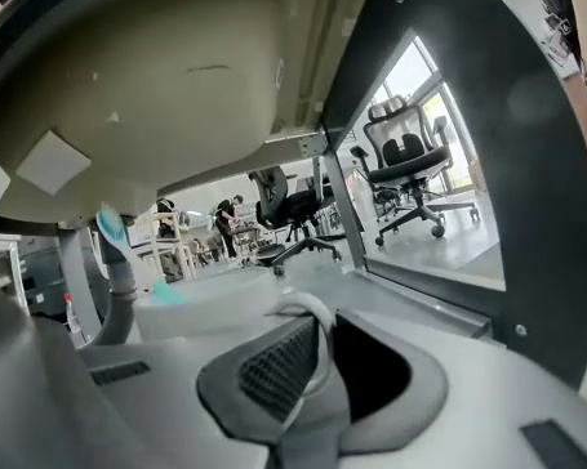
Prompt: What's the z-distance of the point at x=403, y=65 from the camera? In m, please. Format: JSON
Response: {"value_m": 3.102}

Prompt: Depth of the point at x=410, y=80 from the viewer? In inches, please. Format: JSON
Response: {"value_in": 122.9}

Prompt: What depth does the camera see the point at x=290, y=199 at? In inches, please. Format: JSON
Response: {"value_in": 43.4}

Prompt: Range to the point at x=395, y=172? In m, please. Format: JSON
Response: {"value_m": 0.916}

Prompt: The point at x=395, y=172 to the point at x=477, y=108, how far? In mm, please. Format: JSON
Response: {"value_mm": 981}

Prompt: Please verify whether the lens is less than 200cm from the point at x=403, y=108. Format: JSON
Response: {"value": true}

